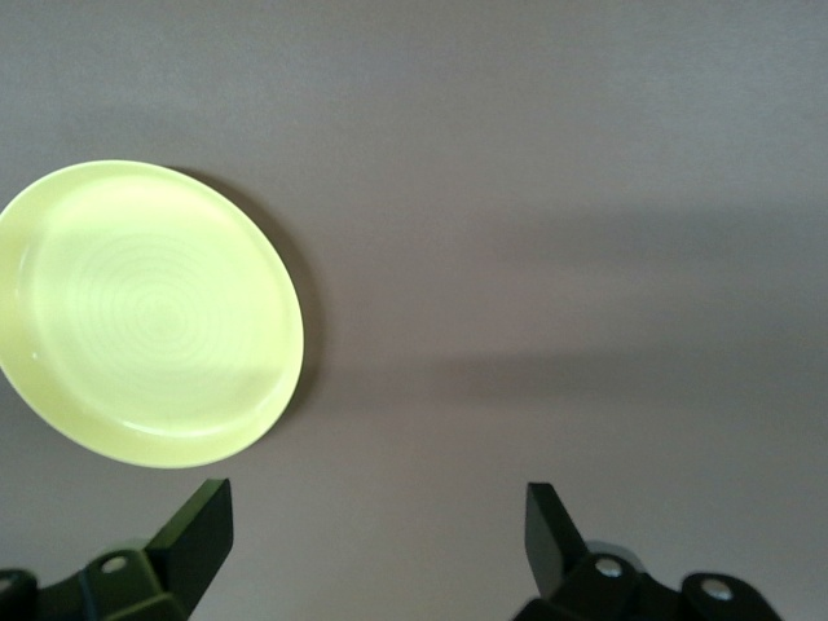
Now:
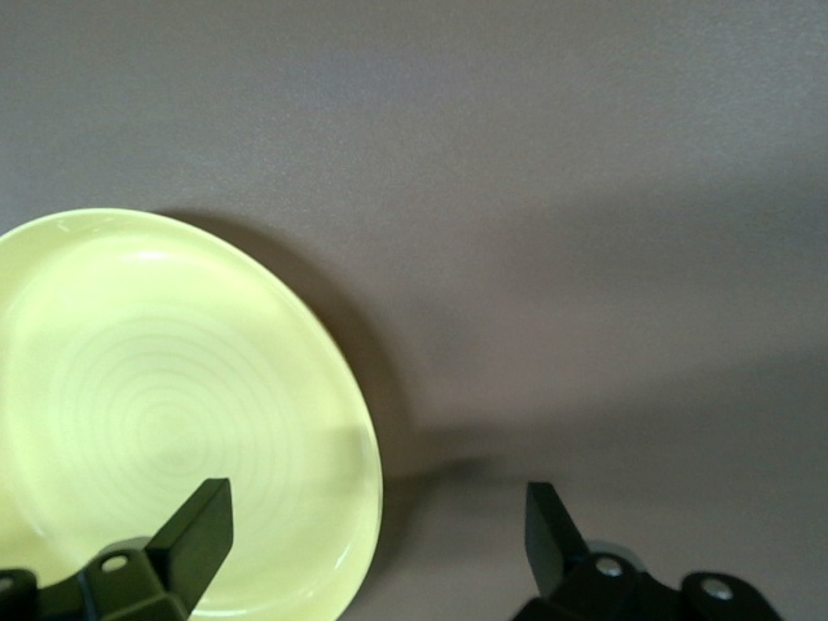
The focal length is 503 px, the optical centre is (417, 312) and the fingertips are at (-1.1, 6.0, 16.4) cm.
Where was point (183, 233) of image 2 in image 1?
[188, 183]
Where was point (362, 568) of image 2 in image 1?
[278, 411]
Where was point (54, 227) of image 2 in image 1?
[96, 166]
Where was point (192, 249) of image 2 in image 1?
[195, 194]
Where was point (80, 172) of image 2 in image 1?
[113, 130]
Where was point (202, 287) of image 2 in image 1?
[198, 221]
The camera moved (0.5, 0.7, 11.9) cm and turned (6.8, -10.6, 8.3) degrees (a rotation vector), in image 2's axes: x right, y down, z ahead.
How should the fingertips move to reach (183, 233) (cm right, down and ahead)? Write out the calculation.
Same point in image 1: (188, 183)
Lens distortion: small
Without the rotation = (188, 183) rotated by (-6.8, 10.6, -8.3) degrees = (285, 276)
Disparity in x = 285 - 183 = 102 px
Pixels from centre = 285 - 417 = -132 px
Depth = (focal length · move right - pixels from centre · move ahead) / disparity = (503 · 0.5 - (-132) · 11.9) / 102 = (251.5 - (-1570.8)) / 102 = 1822.3 / 102 = 17.9 cm
Right of the camera = (x - centre x) · depth / focal length = (183 - 417) · 17.9 / 503 = -8.3 cm
Down from the camera = (y - centre y) · depth / focal length = (233 - 312) · 17.9 / 503 = -2.8 cm
Offset = (right, down, depth) - fingertips = (-8.3, -2.8, 17.9) - (-1.1, 6.0, 16.4) = (-7.2, -8.8, 1.5) cm
Would the fingertips close on that exact spot? no
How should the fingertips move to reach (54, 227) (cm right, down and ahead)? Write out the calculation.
Same point in image 1: (96, 166)
Lens distortion: small
Without the rotation = (96, 166) rotated by (-6.8, 10.6, -8.3) degrees = (208, 275)
Disparity in x = 208 - 54 = 154 px
Pixels from centre = 208 - 417 = -209 px
Depth = (focal length · move right - pixels from centre · move ahead) / disparity = (503 · 0.5 - (-209) · 11.9) / 154 = (251.5 - (-2487.1)) / 154 = 2738.6 / 154 = 17.8 cm
Right of the camera ≈ -13.0 cm
Down from the camera ≈ -3.1 cm
Offset = (right, down, depth) - fingertips = (-13.0, -3.1, 17.8) - (-1.1, 6.0, 16.4) = (-11.9, -9.1, 1.4) cm
Would the fingertips close on that exact spot? no
